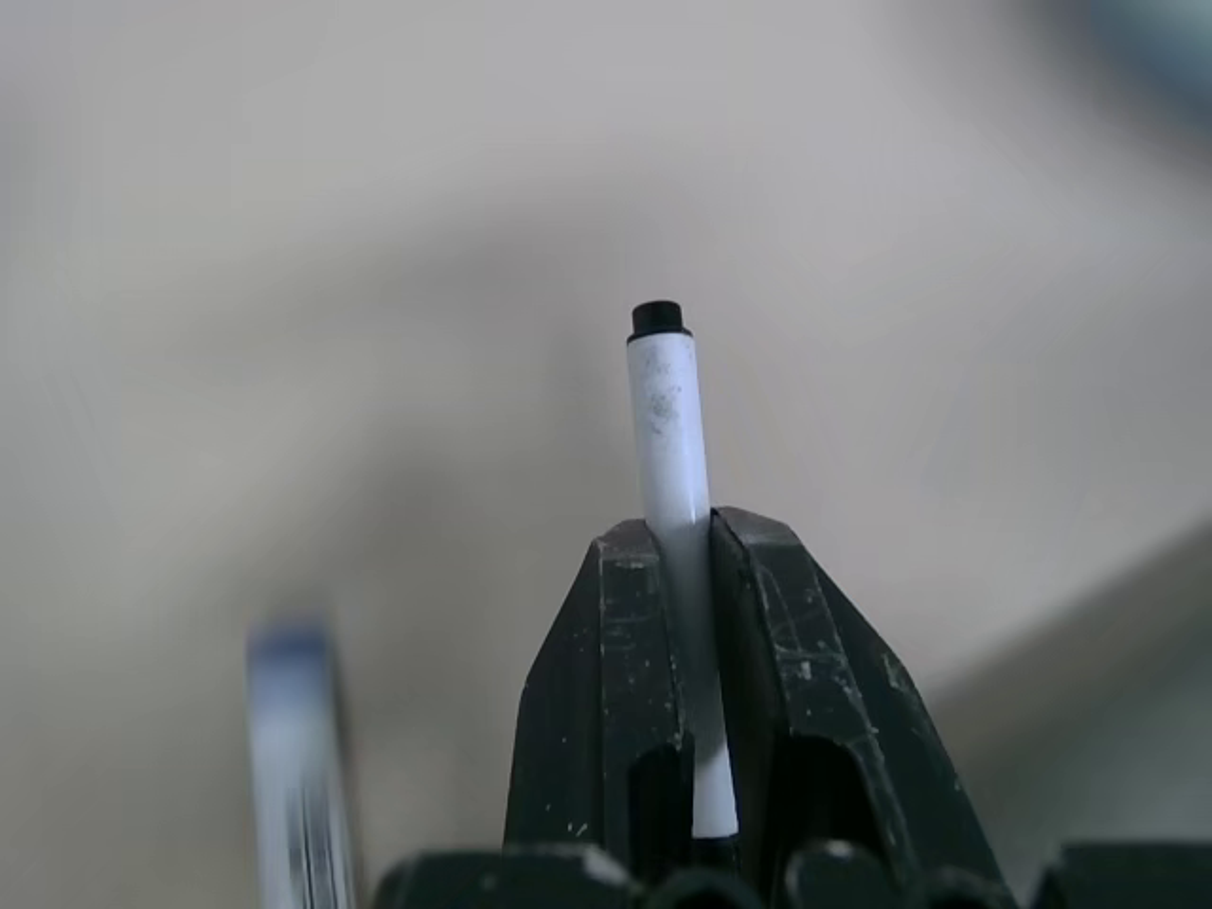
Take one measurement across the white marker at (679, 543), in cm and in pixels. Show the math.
True span ≈ 6.8 cm
Opposite edges: (656, 301), (707, 837)
Span in the image = √((707 − 656)² + (837 − 301)²) = 538 px
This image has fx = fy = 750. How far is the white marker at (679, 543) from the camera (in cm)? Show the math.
Depth = focal length × true span ÷ span in the image = 750 × 6.8 ÷ 538 = 9.5 cm
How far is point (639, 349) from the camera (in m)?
0.099
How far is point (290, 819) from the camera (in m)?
0.118
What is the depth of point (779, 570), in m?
0.077
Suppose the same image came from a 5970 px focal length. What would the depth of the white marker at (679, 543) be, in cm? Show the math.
Depth = focal length × true span ÷ span in the image = 5970 × 6.8 ÷ 538 = 75.5 cm
